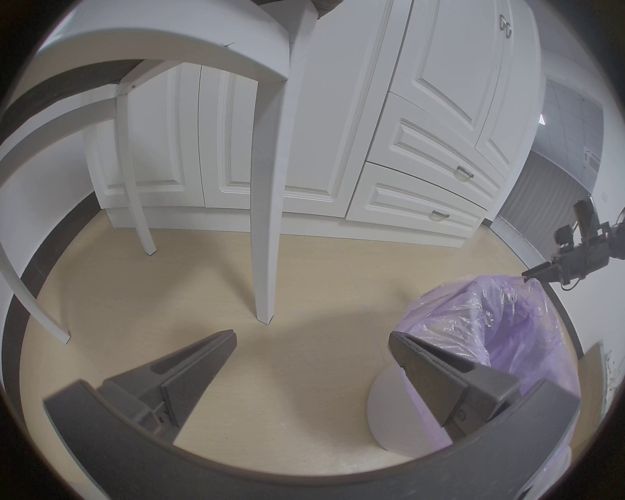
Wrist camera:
**What's nearer the camera in this picture, the spot at pixel (224,353) or the spot at pixel (310,317)? Return JSON.**
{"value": "spot at pixel (224,353)"}

**Next: the spot at pixel (328,116) or the spot at pixel (229,171), which is closer to the camera? Return JSON.**
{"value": "spot at pixel (328,116)"}

**From where this photo was taken, how far away is the spot at pixel (230,207)? I need it in metres. Return JSON.**
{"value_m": 0.419}

